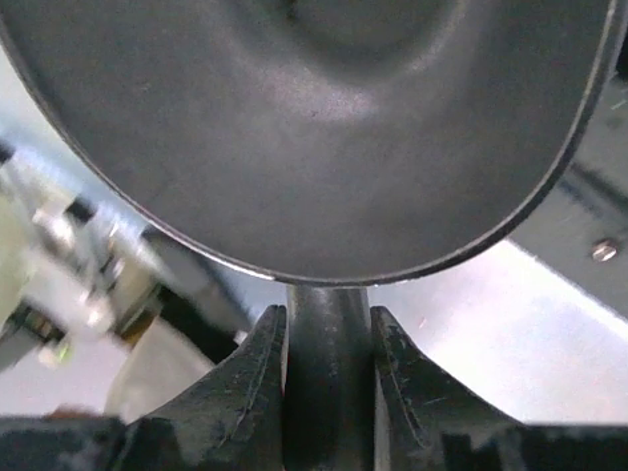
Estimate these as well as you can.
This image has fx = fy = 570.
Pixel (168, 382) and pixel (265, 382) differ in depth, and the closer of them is pixel (265, 382).
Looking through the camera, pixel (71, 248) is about 79.7cm away.
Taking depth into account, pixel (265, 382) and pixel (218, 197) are 3.2cm apart.
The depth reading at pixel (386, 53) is 10.4cm.
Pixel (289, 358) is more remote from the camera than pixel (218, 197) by 2.1cm.
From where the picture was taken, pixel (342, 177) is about 10.0cm away.
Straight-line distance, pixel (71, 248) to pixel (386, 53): 77.7cm.
